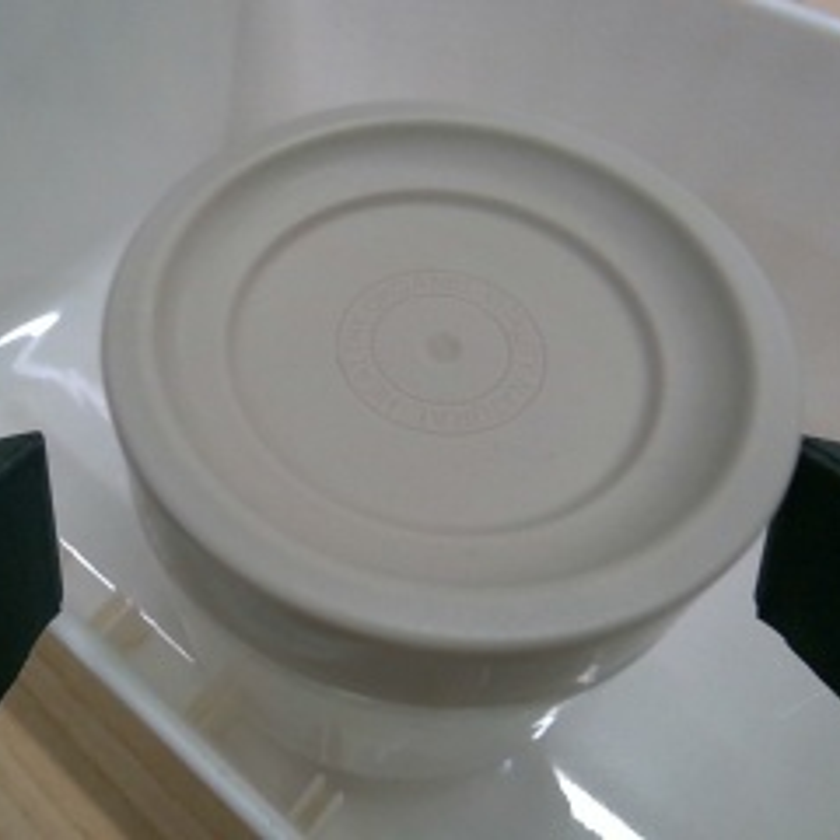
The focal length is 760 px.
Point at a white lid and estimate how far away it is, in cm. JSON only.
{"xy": [449, 351], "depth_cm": 9.1}
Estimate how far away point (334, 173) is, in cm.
10.4
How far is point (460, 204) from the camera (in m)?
0.104
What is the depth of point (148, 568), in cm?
16.4
